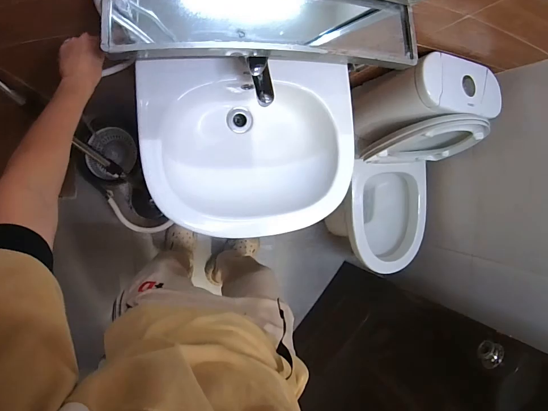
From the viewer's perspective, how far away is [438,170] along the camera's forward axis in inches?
48.26

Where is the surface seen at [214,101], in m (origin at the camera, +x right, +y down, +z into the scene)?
(-0.128, -0.232, 0.748)

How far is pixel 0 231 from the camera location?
218 millimetres

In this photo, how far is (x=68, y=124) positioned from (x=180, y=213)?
0.30m

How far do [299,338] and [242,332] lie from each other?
39.07 inches

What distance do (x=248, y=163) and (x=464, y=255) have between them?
2.923ft

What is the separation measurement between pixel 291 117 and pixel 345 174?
0.18 m

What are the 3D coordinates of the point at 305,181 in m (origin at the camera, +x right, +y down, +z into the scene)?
(0.073, -0.055, 0.788)

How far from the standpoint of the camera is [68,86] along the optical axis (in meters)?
0.40

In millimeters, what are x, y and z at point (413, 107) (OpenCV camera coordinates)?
(380, -256, 856)

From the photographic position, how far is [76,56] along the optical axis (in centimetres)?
43.0

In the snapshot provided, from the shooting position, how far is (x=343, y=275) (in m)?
1.51

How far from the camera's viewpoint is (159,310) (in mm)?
523

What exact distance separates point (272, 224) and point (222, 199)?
0.11m

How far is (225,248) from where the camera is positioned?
1465 mm

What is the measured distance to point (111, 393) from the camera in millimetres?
214

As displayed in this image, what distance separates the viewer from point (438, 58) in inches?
29.61

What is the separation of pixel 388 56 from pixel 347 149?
0.24 m
